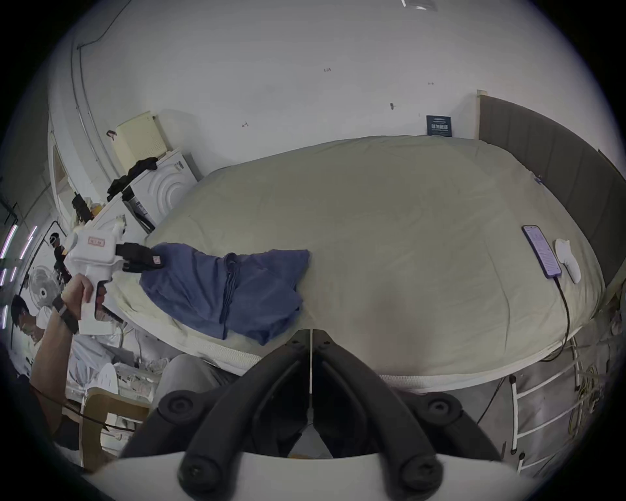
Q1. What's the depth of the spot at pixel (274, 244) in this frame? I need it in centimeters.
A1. I'd estimate 44.5 cm.

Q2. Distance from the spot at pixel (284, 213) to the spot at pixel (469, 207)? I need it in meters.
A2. The distance is about 0.525 m.

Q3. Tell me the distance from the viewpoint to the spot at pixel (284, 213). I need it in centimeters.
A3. 53.1 cm.

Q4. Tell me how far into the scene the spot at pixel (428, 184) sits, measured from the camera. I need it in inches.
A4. The spot at pixel (428, 184) sits about 18.5 in away.

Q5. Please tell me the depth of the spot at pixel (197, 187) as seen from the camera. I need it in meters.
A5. Estimated at 1.099 m.

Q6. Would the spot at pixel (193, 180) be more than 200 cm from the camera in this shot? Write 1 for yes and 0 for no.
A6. 0

